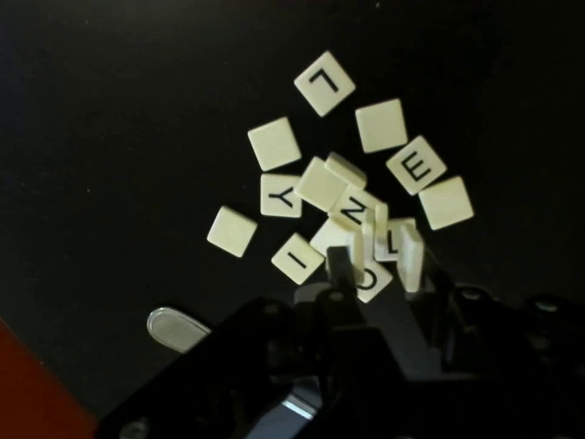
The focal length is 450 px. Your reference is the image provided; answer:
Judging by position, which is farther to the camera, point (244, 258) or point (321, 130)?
point (244, 258)

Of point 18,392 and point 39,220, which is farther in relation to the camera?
point 18,392

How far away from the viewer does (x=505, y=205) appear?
18.9 centimetres

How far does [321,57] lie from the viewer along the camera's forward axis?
0.18 metres

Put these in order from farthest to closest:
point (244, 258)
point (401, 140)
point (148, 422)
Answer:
1. point (244, 258)
2. point (401, 140)
3. point (148, 422)

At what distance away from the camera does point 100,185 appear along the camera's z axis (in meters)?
0.21

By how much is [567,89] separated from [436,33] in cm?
5.6

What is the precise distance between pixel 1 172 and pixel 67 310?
0.08 meters

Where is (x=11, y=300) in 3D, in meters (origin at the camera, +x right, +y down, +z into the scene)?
(-0.152, 0.044, 0.245)

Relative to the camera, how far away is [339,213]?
197 mm

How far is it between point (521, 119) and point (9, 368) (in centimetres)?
77.0

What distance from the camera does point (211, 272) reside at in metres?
0.22

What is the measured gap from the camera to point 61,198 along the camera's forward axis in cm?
22.1

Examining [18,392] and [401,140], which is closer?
[401,140]

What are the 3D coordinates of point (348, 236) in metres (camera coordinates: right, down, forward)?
(0.025, 0.007, 0.198)

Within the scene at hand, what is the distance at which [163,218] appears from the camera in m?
0.22

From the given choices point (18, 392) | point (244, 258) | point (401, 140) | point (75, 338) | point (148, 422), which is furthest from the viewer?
point (18, 392)

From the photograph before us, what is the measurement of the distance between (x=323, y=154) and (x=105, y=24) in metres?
0.11

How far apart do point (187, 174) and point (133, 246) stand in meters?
0.05

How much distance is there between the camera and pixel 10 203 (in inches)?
8.90

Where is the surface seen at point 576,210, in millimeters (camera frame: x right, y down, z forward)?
(119, -4, 185)

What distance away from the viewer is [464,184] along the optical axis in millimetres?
189

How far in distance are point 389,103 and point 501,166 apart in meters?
0.05
